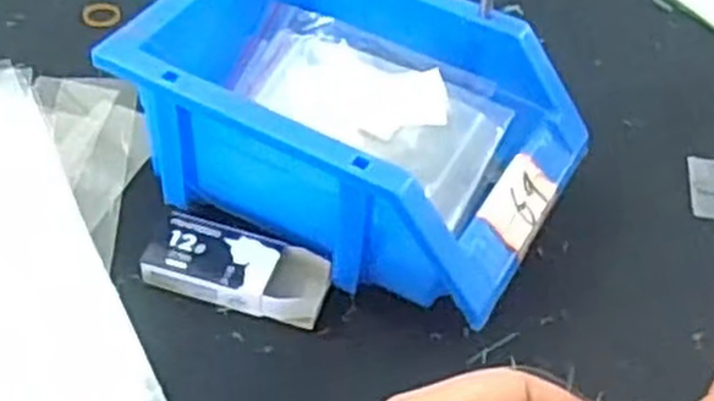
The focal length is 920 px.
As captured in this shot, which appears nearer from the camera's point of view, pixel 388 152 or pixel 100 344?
pixel 100 344

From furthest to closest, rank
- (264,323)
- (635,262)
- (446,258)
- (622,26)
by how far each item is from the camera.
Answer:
(622,26) > (635,262) > (264,323) > (446,258)

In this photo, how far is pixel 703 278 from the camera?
0.418 m

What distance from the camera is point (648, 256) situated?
42.4 centimetres

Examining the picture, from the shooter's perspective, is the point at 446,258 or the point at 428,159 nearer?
the point at 446,258

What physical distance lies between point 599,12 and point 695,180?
141mm

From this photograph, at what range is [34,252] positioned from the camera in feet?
1.239

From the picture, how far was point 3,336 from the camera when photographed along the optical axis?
34.6cm

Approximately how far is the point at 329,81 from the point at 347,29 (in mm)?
36

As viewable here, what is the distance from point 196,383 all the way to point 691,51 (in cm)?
34.3

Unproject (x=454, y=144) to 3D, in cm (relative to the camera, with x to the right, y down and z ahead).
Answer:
(4.2, -2.4, 39.8)

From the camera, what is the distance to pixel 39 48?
18.82 inches

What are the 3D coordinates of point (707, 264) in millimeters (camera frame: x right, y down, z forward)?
(161, 30, 423)

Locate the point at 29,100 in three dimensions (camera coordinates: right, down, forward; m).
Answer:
(-0.158, -0.048, 0.445)

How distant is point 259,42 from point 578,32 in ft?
0.661

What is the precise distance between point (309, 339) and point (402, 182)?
8.5cm

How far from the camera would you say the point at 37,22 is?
495mm

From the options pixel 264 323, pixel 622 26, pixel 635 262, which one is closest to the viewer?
pixel 264 323

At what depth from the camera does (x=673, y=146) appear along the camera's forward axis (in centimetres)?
47.3

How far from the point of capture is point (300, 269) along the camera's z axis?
38.9cm

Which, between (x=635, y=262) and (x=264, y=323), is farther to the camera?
(x=635, y=262)

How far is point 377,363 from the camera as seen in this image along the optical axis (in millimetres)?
372
